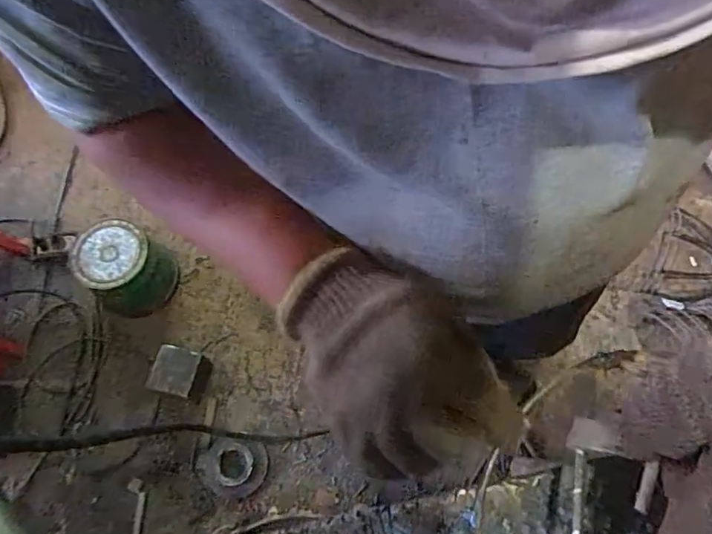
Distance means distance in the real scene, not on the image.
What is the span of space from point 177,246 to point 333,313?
3.785 ft

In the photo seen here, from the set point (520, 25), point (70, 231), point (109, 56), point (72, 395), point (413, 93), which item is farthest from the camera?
point (70, 231)

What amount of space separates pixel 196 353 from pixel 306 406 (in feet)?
0.909

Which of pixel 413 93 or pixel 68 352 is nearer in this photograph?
pixel 413 93

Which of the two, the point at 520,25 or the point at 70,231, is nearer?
the point at 520,25

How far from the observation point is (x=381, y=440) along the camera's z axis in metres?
0.269

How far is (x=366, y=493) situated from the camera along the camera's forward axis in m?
0.312

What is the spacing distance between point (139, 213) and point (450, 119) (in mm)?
1315

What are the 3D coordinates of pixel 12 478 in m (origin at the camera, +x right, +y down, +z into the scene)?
(-0.748, 0.460, 1.120)

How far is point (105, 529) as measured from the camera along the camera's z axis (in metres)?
1.044

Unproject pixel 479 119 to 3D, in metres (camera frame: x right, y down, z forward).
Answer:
(0.059, -0.070, 0.244)

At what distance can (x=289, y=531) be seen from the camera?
1.007 feet

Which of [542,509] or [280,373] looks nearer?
[542,509]

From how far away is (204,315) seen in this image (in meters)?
1.257

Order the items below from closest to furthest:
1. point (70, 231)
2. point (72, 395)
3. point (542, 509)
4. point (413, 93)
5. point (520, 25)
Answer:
1. point (520, 25)
2. point (413, 93)
3. point (542, 509)
4. point (72, 395)
5. point (70, 231)

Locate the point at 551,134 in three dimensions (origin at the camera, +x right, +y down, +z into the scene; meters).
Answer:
(0.093, -0.063, 0.242)

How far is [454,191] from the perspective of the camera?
0.266m

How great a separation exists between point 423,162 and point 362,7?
9.1cm

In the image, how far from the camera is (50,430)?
4.020ft

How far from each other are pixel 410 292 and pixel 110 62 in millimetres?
204

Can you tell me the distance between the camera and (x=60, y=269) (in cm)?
134.7

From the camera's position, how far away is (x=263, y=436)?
114.9cm

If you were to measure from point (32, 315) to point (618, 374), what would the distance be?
1.307m
